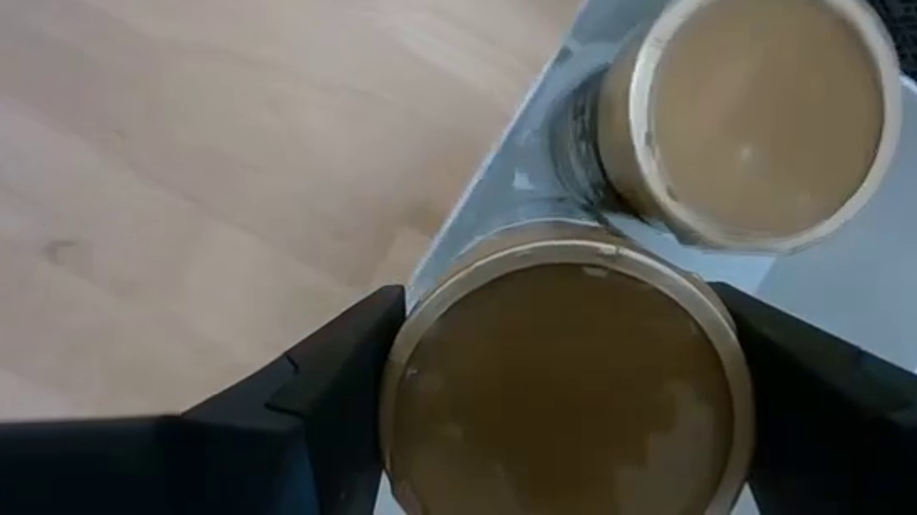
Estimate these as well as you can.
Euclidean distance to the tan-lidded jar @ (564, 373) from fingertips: 0.033 meters
